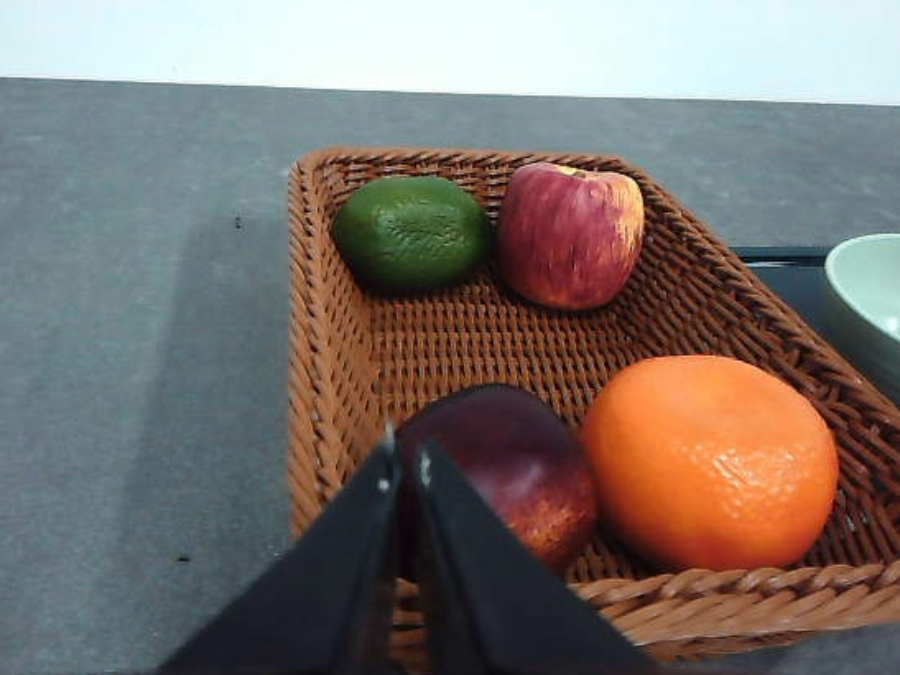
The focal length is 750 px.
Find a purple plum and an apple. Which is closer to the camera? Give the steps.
Purple plum: pixel (517, 460), depth ≈ 20.8 cm
Apple: pixel (573, 232), depth ≈ 34.4 cm
Compare the depths: 20.8 < 34.4
Closer to the camera: purple plum
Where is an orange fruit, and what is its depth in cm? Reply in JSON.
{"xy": [709, 460], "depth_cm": 21.7}
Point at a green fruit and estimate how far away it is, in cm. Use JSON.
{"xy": [410, 232], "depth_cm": 35.5}
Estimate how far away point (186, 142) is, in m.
0.57
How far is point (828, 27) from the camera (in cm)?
77.1
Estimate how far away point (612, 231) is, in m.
0.35
